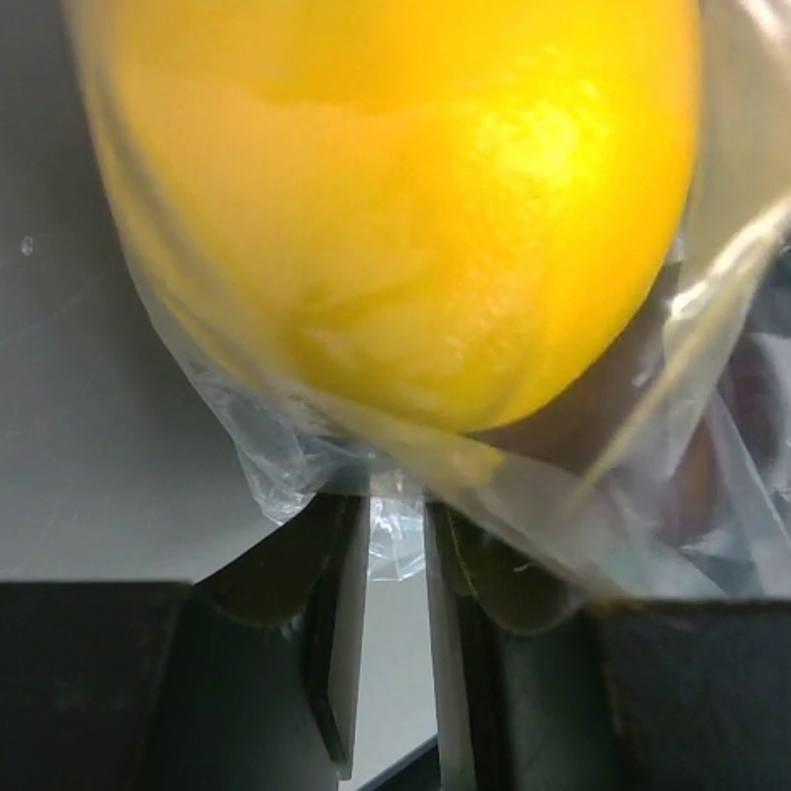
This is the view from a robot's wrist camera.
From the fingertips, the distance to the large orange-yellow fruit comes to 0.086 m.
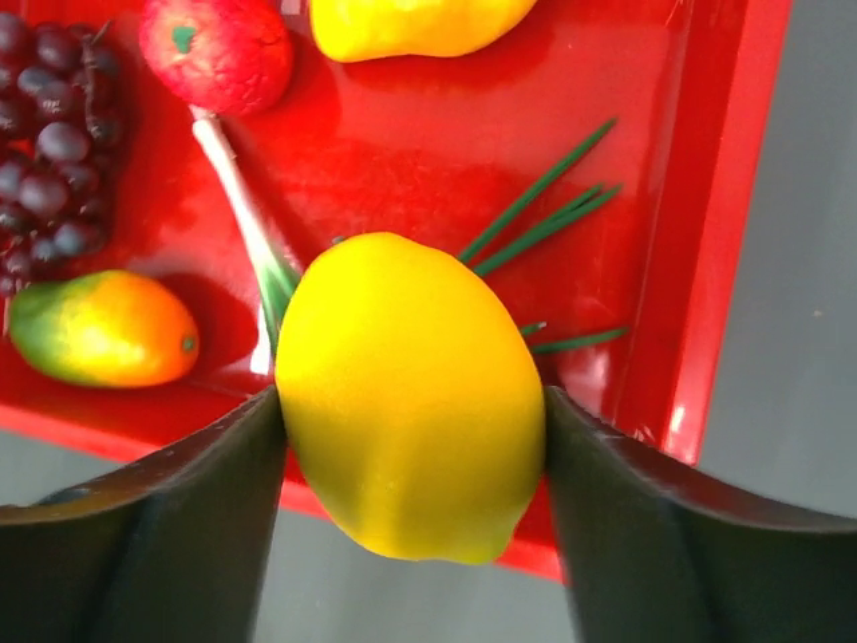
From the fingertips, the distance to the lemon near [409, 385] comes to 0.035 m.
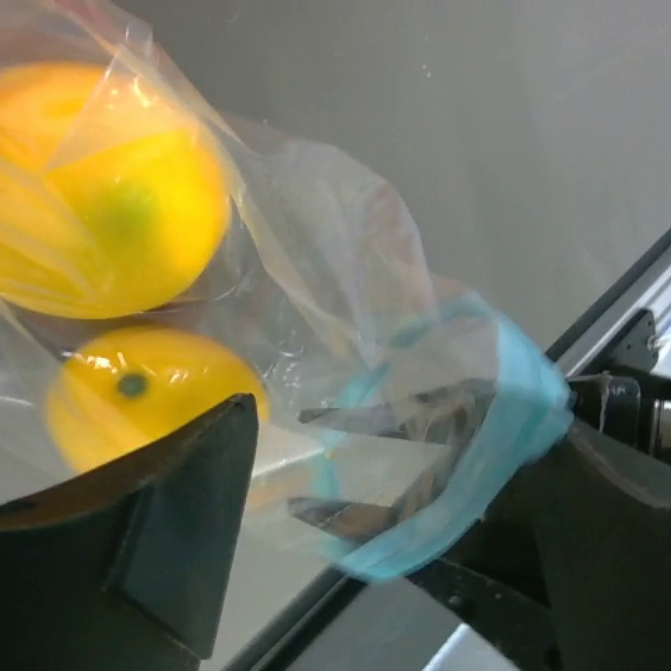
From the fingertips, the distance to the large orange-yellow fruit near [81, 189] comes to 0.112 m.
